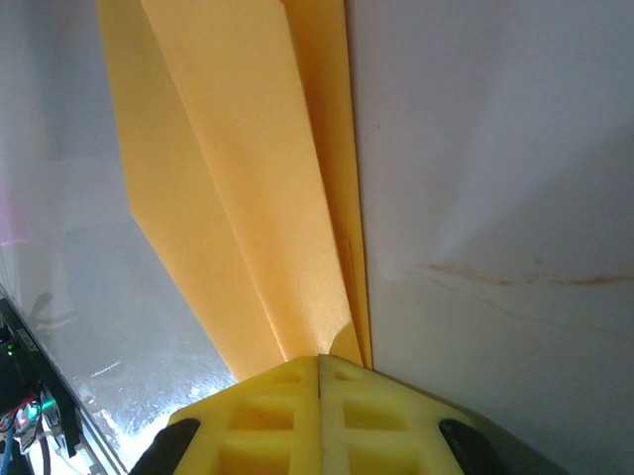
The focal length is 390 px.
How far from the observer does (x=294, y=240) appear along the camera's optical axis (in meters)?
0.087

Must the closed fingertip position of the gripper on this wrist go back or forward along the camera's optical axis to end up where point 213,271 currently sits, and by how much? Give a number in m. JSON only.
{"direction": "forward", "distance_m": 0.023}

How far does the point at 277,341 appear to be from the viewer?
0.338ft

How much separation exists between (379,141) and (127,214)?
118 mm

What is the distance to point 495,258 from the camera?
0.200 ft

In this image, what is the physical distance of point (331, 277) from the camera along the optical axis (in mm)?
81

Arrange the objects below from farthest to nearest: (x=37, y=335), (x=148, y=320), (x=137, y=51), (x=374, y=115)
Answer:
(x=37, y=335), (x=148, y=320), (x=137, y=51), (x=374, y=115)

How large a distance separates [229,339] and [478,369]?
0.252 ft

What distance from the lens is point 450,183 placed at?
63 mm

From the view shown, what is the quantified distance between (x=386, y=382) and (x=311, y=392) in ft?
0.050

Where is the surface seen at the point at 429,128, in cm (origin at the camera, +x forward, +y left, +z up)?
(6.3, -1.9, 1.8)

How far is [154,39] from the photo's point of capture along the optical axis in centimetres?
10.6

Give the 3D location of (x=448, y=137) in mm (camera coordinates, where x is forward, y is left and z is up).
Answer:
(61, -21, 16)

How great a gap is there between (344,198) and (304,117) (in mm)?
17

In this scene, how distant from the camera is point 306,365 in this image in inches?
3.30

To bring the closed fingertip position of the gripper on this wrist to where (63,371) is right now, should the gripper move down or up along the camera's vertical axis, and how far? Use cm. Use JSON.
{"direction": "down", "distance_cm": 7.3}

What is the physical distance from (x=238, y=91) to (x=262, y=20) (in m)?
0.016

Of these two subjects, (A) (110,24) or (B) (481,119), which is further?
(A) (110,24)

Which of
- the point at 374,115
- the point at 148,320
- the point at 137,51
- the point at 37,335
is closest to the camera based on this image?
the point at 374,115

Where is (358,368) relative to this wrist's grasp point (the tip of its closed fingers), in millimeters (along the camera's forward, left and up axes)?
(-11, -8, 6)

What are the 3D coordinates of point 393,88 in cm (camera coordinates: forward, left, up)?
(6.5, -1.3, 2.5)

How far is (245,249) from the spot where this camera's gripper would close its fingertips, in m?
0.037

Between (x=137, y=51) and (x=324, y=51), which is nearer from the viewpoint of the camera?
(x=324, y=51)

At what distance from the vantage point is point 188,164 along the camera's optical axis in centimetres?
11.2

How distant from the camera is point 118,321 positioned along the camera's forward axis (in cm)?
18.9

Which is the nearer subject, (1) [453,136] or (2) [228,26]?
(1) [453,136]

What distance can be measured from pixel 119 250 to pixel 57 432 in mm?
271
